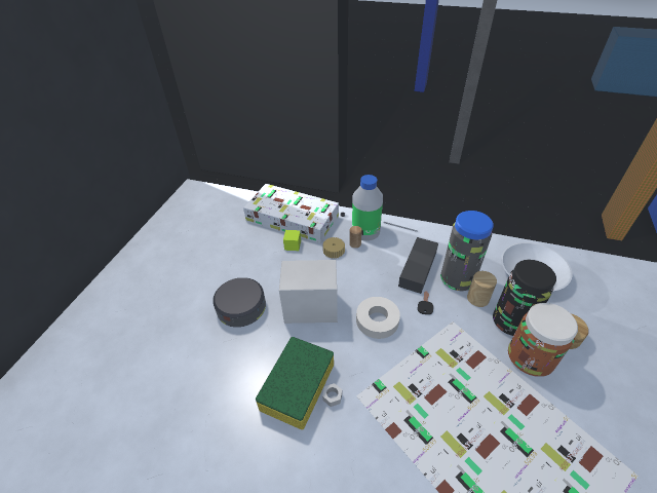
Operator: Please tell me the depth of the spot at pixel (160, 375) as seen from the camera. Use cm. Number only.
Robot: 63.1
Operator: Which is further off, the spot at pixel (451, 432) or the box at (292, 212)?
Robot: box at (292, 212)
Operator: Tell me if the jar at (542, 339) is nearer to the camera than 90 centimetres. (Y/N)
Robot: Y
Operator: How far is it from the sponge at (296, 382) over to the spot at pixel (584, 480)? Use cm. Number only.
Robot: 38.3
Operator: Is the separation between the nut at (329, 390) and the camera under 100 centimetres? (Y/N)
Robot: Y
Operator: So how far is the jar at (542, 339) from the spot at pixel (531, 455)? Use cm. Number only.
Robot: 14.9
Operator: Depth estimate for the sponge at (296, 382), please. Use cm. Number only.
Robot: 57.9
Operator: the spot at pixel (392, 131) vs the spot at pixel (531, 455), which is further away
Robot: spot at pixel (392, 131)
